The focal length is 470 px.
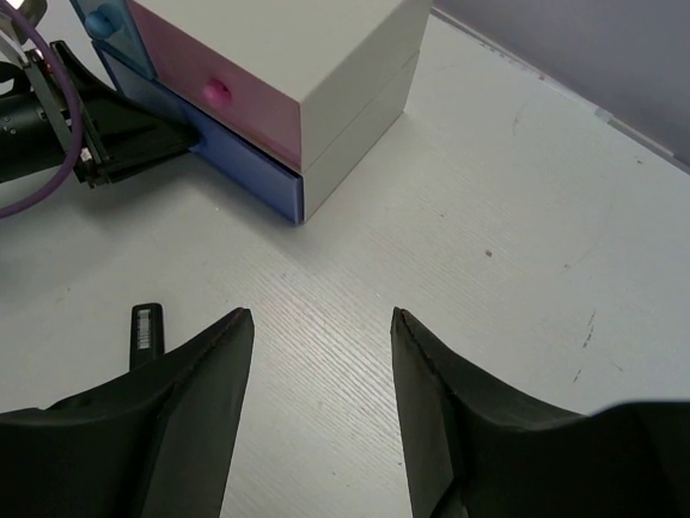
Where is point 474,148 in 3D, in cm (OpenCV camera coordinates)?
(13.1, -11.2, 47.9)

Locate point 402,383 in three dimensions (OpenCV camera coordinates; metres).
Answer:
(0.016, 0.034, 0.126)

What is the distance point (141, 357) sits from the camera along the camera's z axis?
1.178 ft

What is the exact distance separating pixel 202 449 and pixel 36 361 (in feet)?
1.138

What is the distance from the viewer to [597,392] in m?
0.387

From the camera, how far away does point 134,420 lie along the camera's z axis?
0.214 feet

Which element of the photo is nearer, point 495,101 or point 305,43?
point 305,43

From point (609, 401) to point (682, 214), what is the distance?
0.214m

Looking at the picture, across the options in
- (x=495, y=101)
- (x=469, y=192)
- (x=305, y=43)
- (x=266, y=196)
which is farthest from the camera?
(x=495, y=101)

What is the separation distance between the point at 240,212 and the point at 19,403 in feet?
0.761

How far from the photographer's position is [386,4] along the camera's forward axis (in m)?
0.321

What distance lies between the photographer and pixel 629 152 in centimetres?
49.0

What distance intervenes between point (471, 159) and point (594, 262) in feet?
0.499

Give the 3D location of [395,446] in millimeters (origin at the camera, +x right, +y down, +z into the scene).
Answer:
(39, 145, 359)

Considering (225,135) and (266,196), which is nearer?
(225,135)

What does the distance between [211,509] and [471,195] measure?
401 mm

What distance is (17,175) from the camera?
1.171ft

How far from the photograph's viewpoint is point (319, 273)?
16.22 inches

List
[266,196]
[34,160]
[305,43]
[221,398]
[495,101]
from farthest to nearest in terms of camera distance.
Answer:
1. [495,101]
2. [266,196]
3. [34,160]
4. [305,43]
5. [221,398]

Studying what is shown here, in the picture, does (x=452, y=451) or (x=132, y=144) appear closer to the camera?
(x=452, y=451)

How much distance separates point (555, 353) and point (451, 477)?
36.8 cm

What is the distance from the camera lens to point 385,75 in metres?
0.375

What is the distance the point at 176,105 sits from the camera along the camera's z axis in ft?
1.276
